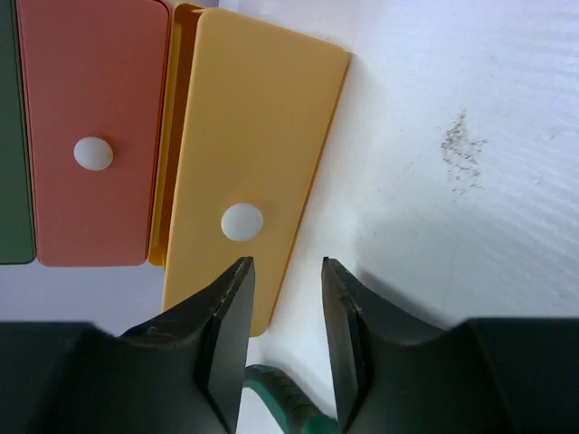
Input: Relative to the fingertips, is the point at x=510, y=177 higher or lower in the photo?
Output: Higher
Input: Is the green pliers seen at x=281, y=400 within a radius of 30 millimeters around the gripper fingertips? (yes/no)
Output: No
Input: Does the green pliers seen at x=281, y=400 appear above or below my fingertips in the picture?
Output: Below
